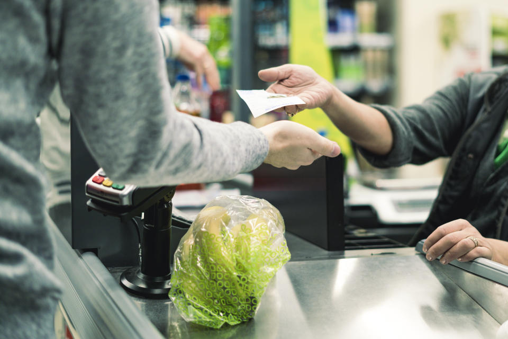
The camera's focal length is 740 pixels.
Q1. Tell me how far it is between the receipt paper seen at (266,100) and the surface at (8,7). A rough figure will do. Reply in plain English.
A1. A straight line from the receipt paper seen at (266,100) to the surface at (8,7) would be 2 feet long.

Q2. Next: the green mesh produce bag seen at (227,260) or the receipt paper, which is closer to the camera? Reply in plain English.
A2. Checking the green mesh produce bag seen at (227,260) against the receipt paper, the one with less depth is the green mesh produce bag.

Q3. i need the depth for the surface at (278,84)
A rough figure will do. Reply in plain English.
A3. Seen from the camera, the surface at (278,84) lies at a depth of 6 feet.

